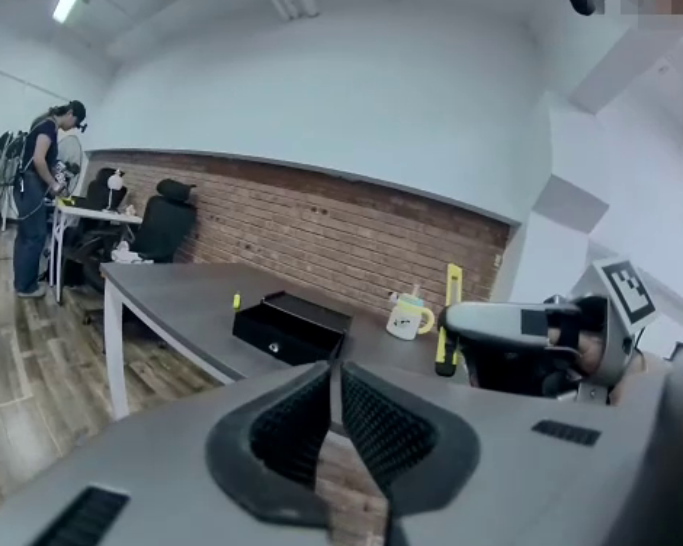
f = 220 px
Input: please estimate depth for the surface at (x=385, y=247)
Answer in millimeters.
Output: 1211 millimeters.
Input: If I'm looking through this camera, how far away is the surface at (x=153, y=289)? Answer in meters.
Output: 0.521 meters.
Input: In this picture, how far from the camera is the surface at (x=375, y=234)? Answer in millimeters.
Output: 1218 millimeters.
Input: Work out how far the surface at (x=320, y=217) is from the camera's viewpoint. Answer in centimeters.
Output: 127.7 centimeters.
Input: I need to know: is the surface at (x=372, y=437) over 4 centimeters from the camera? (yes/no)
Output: Yes.
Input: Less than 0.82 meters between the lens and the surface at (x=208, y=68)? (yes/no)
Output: No.
